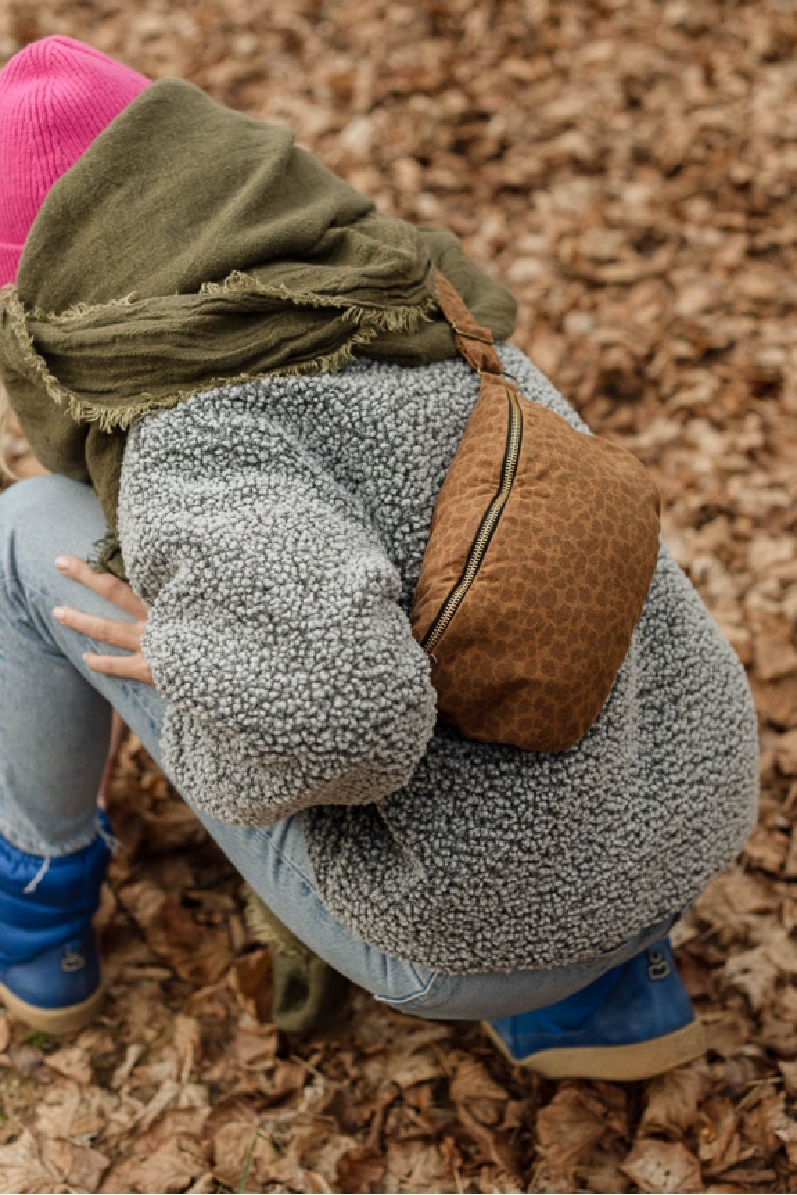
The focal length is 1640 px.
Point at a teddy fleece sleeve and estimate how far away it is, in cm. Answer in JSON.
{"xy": [269, 628], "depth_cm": 113.2}
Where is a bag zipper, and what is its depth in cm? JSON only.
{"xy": [484, 527], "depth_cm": 118.2}
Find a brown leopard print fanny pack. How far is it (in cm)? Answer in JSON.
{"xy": [531, 563], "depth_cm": 117.5}
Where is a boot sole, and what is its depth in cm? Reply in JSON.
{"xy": [616, 1057], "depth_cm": 153.5}
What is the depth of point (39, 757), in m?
1.54
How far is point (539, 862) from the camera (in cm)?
126.8
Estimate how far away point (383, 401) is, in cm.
123.2
